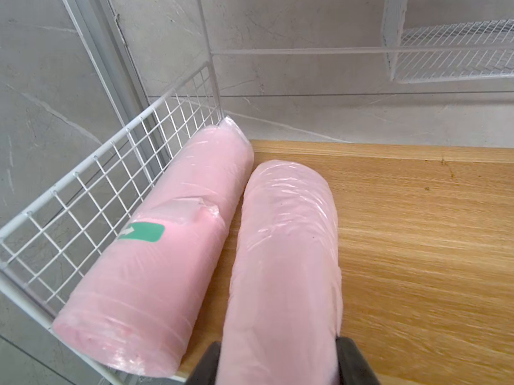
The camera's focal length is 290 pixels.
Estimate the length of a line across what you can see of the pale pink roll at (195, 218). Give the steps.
Actual size ≈ 13.8 cm
Endpoints: (104, 363), (246, 139)
Apparent size = sqrt((246 - 104)^2 + (363 - 139)^2) = 265 px
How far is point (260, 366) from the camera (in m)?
0.07
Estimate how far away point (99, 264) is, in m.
0.12
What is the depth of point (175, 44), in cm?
38.9
